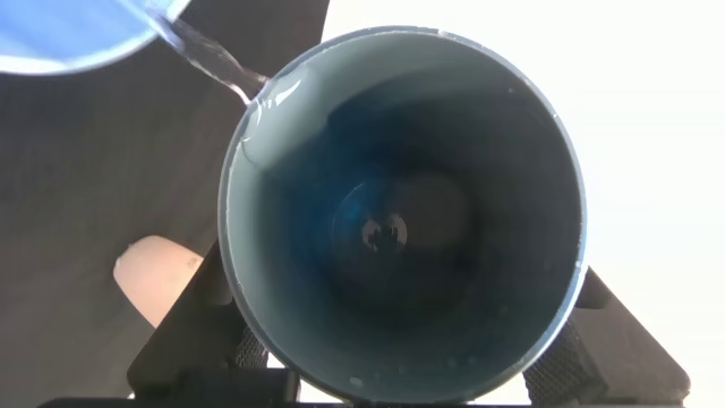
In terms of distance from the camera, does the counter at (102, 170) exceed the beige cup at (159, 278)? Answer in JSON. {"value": false}
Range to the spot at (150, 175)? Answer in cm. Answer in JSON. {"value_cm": 29.3}
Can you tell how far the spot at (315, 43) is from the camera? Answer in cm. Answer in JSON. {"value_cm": 40.1}
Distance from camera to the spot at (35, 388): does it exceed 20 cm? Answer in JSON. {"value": true}
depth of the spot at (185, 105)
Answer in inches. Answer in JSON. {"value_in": 11.0}
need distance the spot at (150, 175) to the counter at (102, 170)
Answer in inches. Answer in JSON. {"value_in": 1.9}
